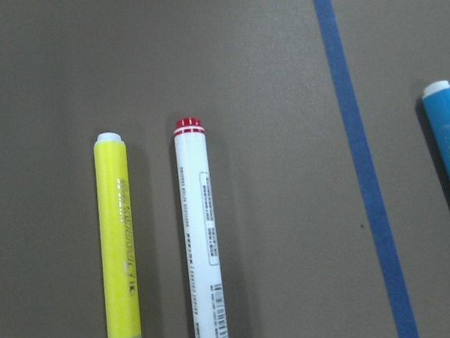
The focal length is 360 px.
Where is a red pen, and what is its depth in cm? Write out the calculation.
Position in the image: (204, 250)
Opposite edges: (185, 249), (217, 245)
Size in pixels = √((217 - 185)² + (249 - 245)²) = 32 px
True size ≈ 1.5 cm
Distance from the camera = focal length × true size / size in pixels = 360 × 1.5 / 32 = 16.9 cm
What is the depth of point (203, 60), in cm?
19.3
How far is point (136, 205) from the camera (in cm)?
18.0
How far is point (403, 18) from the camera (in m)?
0.197
